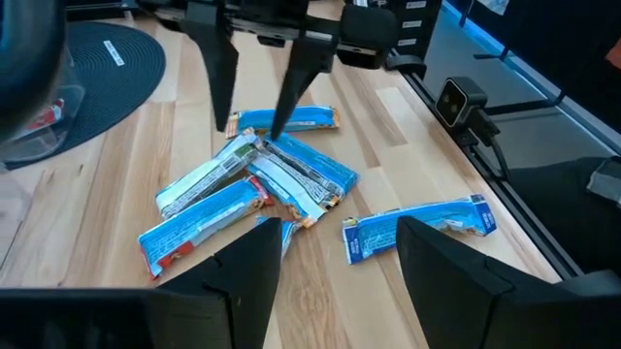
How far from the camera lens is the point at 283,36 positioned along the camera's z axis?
238 mm

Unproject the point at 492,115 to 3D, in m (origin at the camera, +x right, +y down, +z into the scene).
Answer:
(1.015, -0.351, 1.764)

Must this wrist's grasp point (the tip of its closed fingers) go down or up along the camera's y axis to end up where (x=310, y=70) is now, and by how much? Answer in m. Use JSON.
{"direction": "up", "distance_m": 0.097}

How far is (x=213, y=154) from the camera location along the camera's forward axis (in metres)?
0.349

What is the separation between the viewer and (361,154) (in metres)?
0.350

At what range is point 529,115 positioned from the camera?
5.811 ft

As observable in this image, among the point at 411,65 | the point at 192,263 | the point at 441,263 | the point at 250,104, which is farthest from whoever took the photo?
the point at 411,65

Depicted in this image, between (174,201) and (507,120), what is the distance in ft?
6.316

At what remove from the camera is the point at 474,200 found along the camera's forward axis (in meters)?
0.281

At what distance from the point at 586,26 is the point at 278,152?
2.148m

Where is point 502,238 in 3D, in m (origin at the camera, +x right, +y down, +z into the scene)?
(0.171, 0.055, 0.282)

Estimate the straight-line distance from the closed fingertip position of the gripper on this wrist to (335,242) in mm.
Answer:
173

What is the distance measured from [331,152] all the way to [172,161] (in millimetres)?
174

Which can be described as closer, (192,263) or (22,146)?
(192,263)

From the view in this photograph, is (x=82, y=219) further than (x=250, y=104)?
No

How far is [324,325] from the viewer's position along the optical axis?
232 millimetres

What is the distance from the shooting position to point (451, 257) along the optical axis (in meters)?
0.074

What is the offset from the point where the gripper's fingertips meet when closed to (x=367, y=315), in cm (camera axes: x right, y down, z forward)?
(3.1, 8.5, 12.7)

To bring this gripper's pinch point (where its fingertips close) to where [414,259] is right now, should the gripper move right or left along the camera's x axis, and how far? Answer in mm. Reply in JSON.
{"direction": "right", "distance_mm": 19}

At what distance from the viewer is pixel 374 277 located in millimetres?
257

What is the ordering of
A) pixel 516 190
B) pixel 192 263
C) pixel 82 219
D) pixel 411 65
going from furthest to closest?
1. pixel 411 65
2. pixel 516 190
3. pixel 82 219
4. pixel 192 263

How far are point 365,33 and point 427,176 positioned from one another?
177mm

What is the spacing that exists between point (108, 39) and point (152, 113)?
24.3 centimetres

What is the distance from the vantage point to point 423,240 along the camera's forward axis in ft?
0.278

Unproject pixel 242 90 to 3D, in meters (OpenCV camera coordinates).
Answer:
(-0.097, -0.120, 0.430)

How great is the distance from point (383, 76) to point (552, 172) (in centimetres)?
42.4
